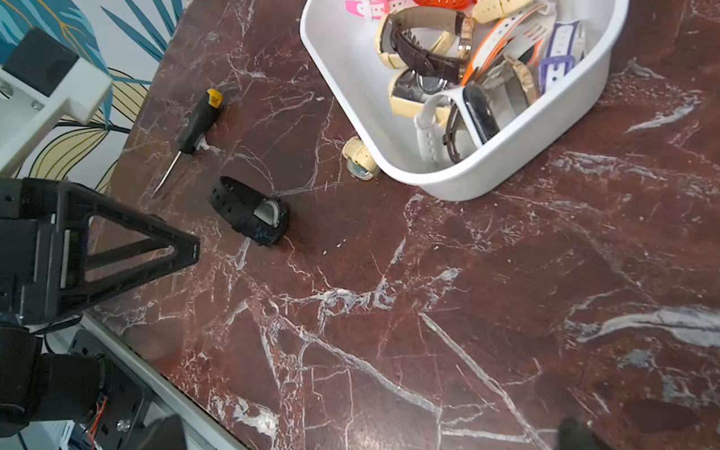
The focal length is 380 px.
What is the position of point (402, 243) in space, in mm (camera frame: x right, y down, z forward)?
(33, 13, 296)

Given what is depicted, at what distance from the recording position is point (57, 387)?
0.394 m

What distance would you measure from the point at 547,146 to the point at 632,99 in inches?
2.12

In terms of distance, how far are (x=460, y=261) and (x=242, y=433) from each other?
0.745 ft

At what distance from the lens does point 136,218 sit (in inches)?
8.61

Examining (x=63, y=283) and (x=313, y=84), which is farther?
(x=313, y=84)

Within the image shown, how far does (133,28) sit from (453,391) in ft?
2.565

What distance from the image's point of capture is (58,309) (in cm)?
19.3

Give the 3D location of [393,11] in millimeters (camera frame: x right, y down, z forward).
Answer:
(30, -179, 341)

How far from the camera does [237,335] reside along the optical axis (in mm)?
365

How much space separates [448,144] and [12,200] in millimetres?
248

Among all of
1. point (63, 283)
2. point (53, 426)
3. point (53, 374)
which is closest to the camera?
point (63, 283)

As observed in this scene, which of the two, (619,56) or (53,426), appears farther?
(53,426)

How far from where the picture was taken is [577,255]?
0.229 m

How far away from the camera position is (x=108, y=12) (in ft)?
2.166

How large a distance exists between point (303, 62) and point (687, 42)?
34.2cm

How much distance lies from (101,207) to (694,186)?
1.048 feet

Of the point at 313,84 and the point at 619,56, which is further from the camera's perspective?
the point at 313,84

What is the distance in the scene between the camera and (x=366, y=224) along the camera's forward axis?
12.58 inches

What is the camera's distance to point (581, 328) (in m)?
0.217

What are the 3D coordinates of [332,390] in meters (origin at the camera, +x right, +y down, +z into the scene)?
(-0.021, 0.116, 0.292)

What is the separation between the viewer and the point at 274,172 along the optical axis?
0.406m

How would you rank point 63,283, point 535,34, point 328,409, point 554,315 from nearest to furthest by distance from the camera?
point 63,283
point 554,315
point 535,34
point 328,409
